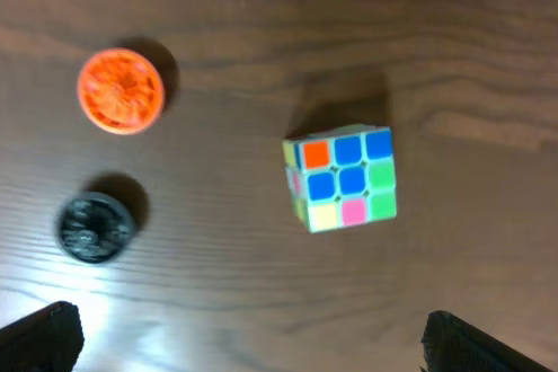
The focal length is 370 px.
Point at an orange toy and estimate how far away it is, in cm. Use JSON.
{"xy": [121, 90], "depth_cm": 22.7}
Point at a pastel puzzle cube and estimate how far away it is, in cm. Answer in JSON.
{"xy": [338, 159], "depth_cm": 21.6}
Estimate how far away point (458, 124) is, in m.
0.277
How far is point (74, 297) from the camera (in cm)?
27.8
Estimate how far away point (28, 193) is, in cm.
25.8
